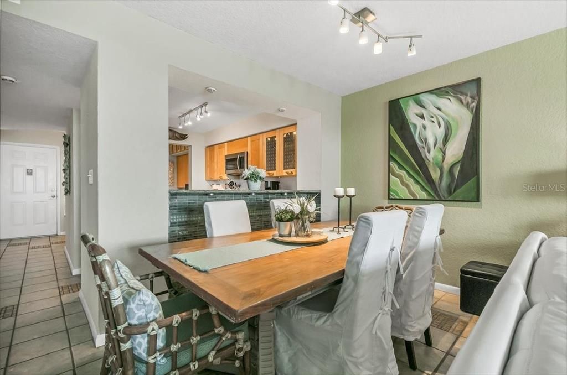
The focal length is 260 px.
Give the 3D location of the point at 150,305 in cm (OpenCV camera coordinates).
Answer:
(-50, 45, 99)

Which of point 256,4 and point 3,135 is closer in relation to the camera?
point 256,4

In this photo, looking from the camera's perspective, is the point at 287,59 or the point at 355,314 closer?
the point at 355,314

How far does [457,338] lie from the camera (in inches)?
77.2

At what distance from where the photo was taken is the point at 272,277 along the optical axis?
1.19 m

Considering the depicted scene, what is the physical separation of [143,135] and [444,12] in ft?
8.37

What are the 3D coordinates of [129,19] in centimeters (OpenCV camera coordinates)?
(-118, -129, 200)

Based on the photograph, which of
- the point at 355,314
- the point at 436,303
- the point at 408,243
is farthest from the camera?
the point at 436,303

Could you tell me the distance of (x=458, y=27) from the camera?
2.24 m

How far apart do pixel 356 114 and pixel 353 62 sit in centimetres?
99

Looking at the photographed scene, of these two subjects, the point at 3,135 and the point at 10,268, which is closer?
the point at 10,268

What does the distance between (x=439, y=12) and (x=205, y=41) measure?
78.3 inches

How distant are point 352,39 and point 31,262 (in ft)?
16.9

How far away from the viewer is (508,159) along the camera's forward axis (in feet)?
8.29

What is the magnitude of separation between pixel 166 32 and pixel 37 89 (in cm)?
179

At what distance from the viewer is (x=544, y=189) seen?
2.34 metres

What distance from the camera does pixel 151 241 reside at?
6.88 ft

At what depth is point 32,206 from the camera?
18.6 ft

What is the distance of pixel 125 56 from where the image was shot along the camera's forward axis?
1.99 meters

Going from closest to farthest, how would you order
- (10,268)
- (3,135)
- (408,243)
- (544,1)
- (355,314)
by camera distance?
(355,314), (408,243), (544,1), (10,268), (3,135)

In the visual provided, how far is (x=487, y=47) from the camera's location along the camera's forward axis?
8.41ft

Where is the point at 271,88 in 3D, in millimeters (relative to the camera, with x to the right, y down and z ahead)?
(-136, -1130, 2988)

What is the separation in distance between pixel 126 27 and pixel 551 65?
358 cm
